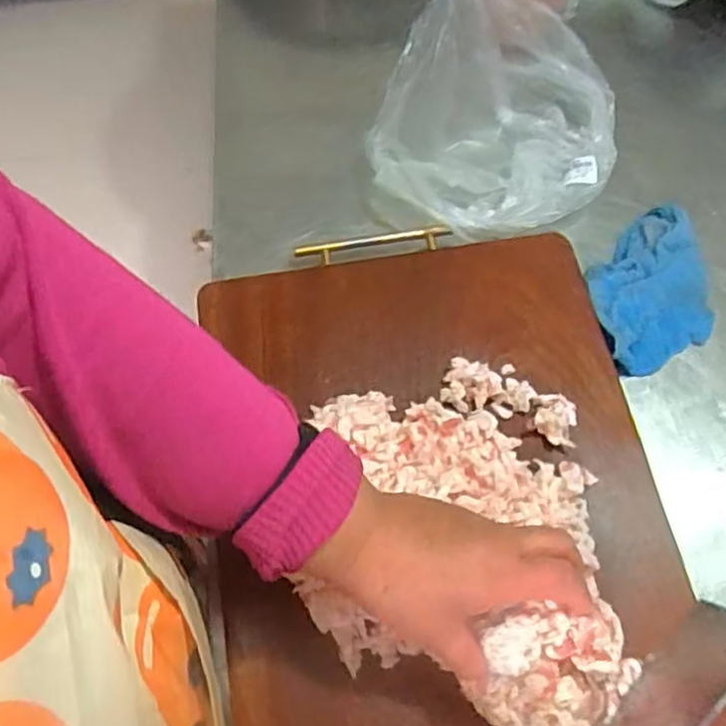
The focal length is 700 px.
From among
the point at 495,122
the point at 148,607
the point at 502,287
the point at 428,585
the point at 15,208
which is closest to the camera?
the point at 15,208

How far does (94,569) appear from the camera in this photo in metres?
0.216

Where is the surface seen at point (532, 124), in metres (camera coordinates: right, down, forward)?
(0.157, -0.221, 0.669)

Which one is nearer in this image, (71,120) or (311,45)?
(311,45)

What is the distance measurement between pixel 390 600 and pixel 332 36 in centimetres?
83.3

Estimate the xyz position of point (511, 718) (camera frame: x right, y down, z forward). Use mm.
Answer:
(88, 210, 410)

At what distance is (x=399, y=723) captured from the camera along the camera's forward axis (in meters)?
0.457

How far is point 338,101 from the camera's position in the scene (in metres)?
1.099

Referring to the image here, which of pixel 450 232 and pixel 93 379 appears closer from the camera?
pixel 93 379

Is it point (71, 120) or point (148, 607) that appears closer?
point (148, 607)

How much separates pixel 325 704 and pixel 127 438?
25.5cm

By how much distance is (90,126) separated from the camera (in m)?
2.179

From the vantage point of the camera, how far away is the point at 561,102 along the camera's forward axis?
2.313 feet

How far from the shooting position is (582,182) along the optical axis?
636mm

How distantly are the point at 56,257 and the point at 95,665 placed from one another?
0.551ft

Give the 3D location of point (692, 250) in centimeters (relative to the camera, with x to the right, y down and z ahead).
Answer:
(28.4, -9.7, 62.1)

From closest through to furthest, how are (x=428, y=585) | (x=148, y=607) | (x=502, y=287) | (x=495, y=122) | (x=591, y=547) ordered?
(x=148, y=607)
(x=428, y=585)
(x=591, y=547)
(x=502, y=287)
(x=495, y=122)

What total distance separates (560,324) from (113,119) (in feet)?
6.744

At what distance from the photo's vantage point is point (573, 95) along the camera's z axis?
2.252ft

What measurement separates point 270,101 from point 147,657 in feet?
3.381

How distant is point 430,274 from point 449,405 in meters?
0.118

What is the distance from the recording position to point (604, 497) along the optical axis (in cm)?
52.5

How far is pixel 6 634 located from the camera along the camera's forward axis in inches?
6.81
